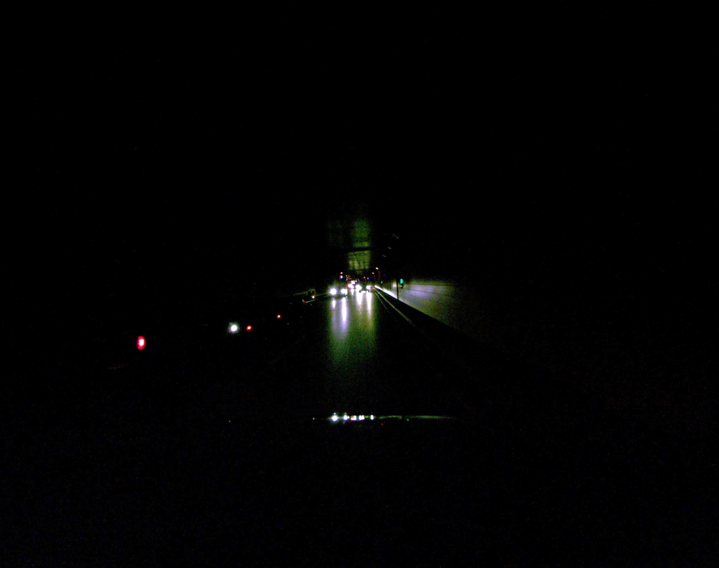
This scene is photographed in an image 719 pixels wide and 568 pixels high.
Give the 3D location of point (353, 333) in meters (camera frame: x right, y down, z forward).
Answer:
(-0.25, 1.56, 8.41)

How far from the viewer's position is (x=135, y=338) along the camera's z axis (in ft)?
8.47

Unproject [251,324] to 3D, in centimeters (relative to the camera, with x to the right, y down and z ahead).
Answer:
(-235, 81, 542)

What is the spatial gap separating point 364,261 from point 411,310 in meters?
24.2

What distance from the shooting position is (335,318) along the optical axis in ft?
39.7

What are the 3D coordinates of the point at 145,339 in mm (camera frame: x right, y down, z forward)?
(-2377, 582, 2782)

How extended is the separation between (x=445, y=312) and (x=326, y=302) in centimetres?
1598

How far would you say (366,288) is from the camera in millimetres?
43243

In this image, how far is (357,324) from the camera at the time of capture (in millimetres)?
10249

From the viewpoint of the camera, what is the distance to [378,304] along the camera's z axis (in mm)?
18909

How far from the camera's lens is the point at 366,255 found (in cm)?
2761

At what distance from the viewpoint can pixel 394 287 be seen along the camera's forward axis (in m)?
22.0

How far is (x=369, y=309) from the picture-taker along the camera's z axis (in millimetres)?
15493

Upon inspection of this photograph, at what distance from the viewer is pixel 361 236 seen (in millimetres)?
16370

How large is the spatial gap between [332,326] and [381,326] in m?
1.96

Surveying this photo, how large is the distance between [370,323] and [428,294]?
2734mm
